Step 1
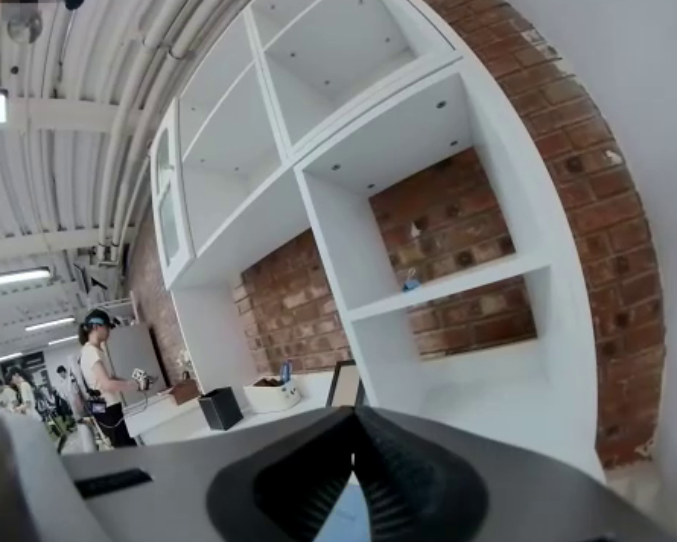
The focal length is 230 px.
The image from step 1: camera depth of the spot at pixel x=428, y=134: 334 millimetres
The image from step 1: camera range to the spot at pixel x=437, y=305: 527 millimetres
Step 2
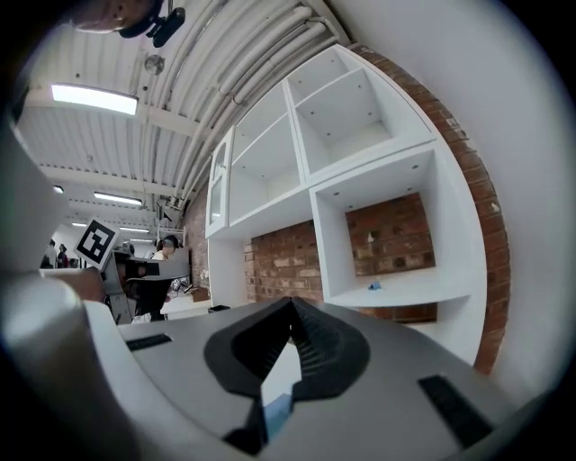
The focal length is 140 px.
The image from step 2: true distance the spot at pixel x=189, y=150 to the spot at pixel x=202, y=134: 267 millimetres
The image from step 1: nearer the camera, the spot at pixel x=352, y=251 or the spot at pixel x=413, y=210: the spot at pixel x=352, y=251
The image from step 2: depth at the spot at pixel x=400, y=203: 403 millimetres
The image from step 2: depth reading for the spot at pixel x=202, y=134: 1327 millimetres
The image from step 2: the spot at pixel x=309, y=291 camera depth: 620 millimetres
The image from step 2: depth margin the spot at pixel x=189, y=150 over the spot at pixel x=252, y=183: 616 millimetres
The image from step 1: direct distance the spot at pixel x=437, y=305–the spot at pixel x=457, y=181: 296 millimetres
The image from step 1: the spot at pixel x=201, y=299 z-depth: 799 millimetres
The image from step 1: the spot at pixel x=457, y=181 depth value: 480 millimetres
